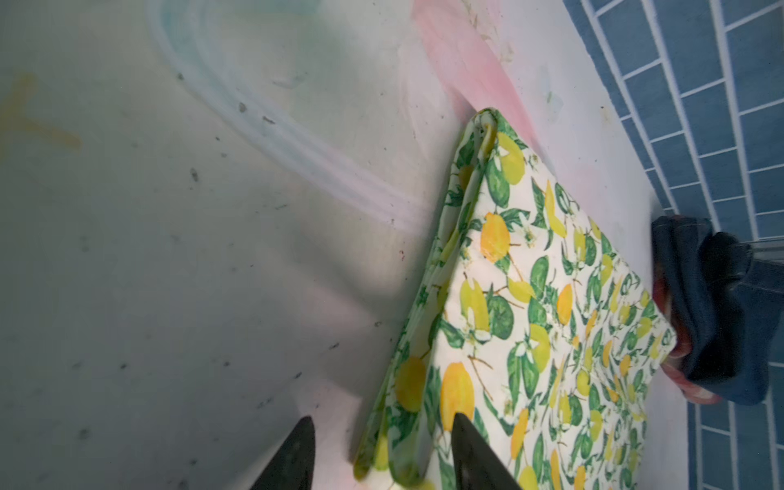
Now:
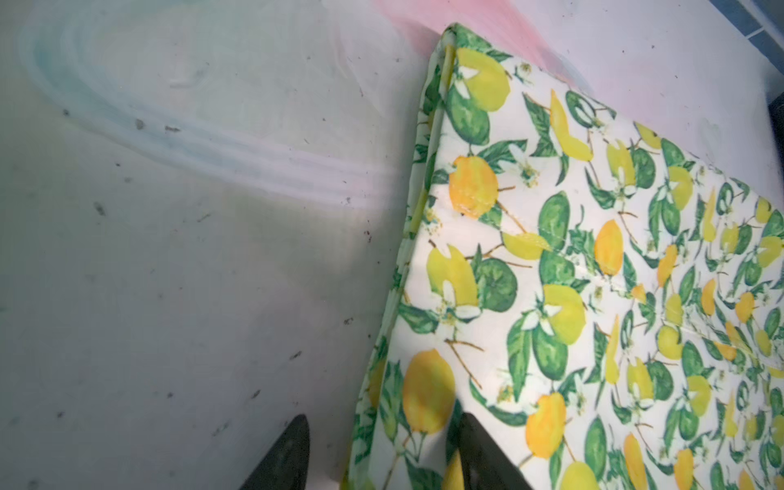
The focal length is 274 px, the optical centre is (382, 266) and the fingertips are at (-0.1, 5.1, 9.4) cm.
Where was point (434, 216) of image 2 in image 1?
[468, 254]
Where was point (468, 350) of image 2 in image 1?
[482, 367]
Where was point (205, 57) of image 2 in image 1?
[305, 66]
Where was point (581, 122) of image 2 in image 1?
[562, 208]
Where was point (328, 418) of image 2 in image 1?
[350, 406]
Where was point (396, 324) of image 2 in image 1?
[437, 336]
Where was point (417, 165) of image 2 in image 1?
[448, 207]
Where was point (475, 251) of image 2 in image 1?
[489, 288]
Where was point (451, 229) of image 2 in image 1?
[476, 267]
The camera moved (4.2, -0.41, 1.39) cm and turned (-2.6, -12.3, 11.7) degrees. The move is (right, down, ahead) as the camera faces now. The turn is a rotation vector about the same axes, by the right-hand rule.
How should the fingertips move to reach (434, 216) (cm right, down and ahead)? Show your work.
Match in image 1: (468, 254)
Lens distortion: small
Without the rotation = (468, 254) rotated by (2.6, 12.3, -11.7) degrees = (532, 214)
Disparity in x = 532 - 434 = 98 px
Pixels from centre = 532 - 382 = 150 px
Depth = (focal length * move right - pixels from centre * move ahead) / disparity = (274 * 4.2 - 150 * 1.39) / 98 = (1150.8 - 208.5) / 98 = 942.3 / 98 = 9.6 cm
Right of the camera = (x - centre x) * depth / focal length = (434 - 382) * 9.6 / 274 = 1.8 cm
Down from the camera = (y - centre y) * depth / focal length = (216 - 266) * 9.6 / 274 = -1.8 cm
From the fingertips = (right, down, depth) - fingertips = (1.8, -1.8, 9.6) - (-0.1, 5.1, 9.4) = (1.9, -6.9, 0.2) cm
Is that point where the fingertips would close? no
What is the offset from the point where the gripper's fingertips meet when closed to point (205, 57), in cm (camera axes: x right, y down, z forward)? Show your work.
Match in image 1: (305, 66)
Lens distortion: small
Without the rotation = (305, 66) rotated by (2.6, 12.3, -11.7) degrees = (325, 71)
Disparity in x = 325 - 205 = 120 px
Pixels from centre = 325 - 382 = -57 px
Depth = (focal length * move right - pixels from centre * move ahead) / disparity = (274 * 4.2 - (-57) * 1.39) / 120 = (1150.8 - (-79.23)) / 120 = 1230.03 / 120 = 10.3 cm
Right of the camera: about -6.6 cm
Down from the camera: about -7.4 cm
From the fingertips = (right, down, depth) - fingertips = (-6.6, -7.4, 10.3) - (-0.1, 5.1, 9.4) = (-6.5, -12.5, 0.9) cm
Is that point where the fingertips would close? no
